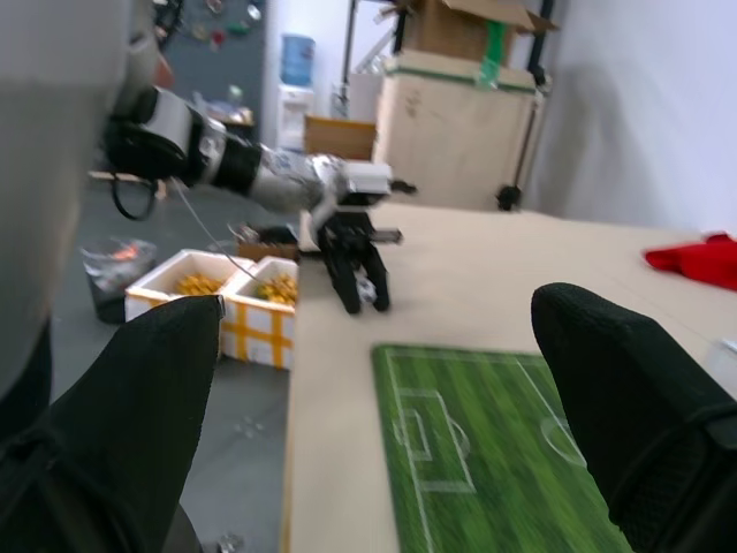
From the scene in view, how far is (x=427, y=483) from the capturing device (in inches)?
9.12

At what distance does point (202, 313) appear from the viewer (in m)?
0.09

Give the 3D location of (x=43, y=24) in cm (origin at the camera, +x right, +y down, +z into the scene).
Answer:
(-16.6, -12.7, 23.5)

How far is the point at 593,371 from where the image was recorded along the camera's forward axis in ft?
0.26

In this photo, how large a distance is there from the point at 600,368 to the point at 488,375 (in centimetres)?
26.8

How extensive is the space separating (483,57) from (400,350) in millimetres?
1005

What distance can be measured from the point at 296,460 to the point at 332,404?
0.05m

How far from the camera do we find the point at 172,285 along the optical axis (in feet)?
4.85

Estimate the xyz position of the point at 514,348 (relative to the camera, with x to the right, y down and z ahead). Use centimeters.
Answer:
(12.3, 6.4, 37.3)

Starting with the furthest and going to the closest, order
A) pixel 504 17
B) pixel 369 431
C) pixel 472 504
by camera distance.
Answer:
pixel 504 17
pixel 369 431
pixel 472 504

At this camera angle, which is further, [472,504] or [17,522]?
[472,504]

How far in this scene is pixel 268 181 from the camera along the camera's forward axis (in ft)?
1.51

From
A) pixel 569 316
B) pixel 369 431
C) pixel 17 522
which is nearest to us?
pixel 17 522

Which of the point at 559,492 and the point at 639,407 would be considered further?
the point at 559,492

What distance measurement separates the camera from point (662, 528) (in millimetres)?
63

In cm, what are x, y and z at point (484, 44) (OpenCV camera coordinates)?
(29.4, -55.2, 111.0)

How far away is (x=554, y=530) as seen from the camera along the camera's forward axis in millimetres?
214

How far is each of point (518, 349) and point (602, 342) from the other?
0.31 m

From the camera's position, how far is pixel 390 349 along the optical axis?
0.35 m

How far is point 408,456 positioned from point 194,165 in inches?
12.51

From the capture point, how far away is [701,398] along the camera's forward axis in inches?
2.38

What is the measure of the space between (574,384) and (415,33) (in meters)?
1.23
